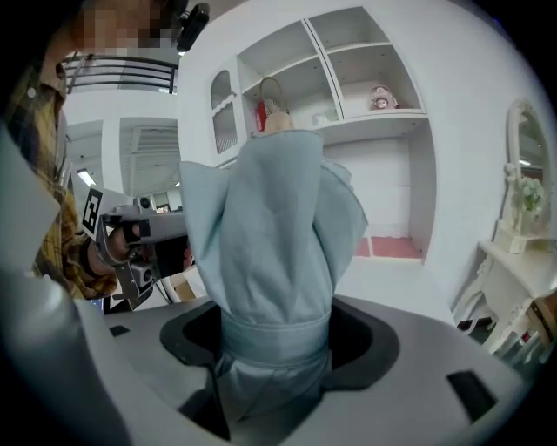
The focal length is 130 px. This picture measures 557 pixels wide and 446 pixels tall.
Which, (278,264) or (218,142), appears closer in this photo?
(278,264)

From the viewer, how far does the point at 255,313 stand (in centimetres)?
6.7

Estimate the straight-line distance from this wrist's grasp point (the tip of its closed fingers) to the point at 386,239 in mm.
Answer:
668

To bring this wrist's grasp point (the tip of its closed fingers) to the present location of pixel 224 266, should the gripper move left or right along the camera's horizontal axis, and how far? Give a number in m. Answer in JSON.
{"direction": "left", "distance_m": 0.025}

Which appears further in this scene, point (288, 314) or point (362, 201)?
point (362, 201)

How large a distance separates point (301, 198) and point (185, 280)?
0.813 meters

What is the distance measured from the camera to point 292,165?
6.2 cm

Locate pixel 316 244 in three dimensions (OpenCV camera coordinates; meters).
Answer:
(0.022, 0.010, 0.075)

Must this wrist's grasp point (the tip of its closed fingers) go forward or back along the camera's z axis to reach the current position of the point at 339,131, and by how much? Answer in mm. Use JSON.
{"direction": "forward", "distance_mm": 289}

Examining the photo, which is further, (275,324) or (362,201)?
(362,201)

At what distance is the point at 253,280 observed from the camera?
0.226 feet

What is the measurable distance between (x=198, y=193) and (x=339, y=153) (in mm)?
688

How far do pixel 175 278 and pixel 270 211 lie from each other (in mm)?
878

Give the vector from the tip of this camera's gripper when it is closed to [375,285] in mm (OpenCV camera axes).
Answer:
(308, 127, 228)

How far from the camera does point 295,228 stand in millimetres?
65

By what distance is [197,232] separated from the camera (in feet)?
0.225

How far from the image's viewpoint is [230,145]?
575 mm

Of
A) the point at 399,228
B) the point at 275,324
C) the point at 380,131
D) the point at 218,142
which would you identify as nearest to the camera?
the point at 275,324

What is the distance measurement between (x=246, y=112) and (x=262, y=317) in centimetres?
73.1

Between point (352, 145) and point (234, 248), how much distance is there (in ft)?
2.306

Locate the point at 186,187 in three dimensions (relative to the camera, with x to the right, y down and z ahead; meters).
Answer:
(-0.053, -0.023, 0.066)

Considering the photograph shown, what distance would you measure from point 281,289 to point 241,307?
0.027 m

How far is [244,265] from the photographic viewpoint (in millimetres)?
70

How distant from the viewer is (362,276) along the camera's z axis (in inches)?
15.17

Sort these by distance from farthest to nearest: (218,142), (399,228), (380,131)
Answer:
(218,142) → (399,228) → (380,131)

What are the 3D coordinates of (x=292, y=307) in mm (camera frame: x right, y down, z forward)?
(8, 45, 66)

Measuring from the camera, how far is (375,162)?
1.595 ft
